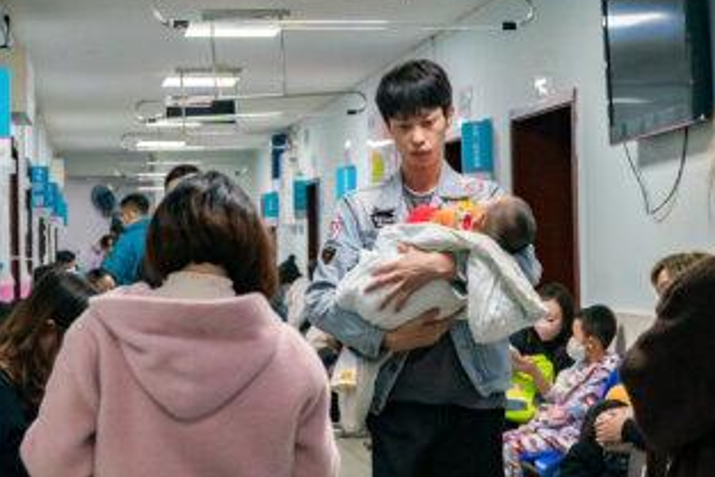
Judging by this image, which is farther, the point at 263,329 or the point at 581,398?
the point at 581,398

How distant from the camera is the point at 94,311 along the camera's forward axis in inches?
78.5

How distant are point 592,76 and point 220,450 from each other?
573 centimetres

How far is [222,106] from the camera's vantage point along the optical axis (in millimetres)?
11362

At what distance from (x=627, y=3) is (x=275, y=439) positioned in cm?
495

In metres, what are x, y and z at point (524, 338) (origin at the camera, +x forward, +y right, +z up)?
(6.53, 0.79, -0.48)

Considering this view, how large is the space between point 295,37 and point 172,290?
8.68m

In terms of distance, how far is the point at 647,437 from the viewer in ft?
7.69

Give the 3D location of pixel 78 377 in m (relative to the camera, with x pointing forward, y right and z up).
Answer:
(1.97, -0.41, -0.20)

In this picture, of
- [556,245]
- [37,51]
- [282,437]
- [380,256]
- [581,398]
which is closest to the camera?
[282,437]

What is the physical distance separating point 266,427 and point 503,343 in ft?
4.28

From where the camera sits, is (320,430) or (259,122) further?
(259,122)

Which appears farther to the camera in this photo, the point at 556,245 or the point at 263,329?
the point at 556,245

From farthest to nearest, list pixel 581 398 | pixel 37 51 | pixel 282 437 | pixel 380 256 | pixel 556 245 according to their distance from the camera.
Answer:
1. pixel 37 51
2. pixel 556 245
3. pixel 581 398
4. pixel 380 256
5. pixel 282 437

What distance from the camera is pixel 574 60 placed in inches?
301

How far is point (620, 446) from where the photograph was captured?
397cm

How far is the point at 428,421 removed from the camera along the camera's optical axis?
3.15m

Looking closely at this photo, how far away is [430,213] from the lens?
10.5 ft

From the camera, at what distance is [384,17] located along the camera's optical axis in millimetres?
9407

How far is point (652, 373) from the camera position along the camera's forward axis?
7.52 feet

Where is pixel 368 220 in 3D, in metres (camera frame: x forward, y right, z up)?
(3.36, 0.03, 0.04)

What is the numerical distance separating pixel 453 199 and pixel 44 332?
3.36 ft

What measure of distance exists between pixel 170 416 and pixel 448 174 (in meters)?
1.57
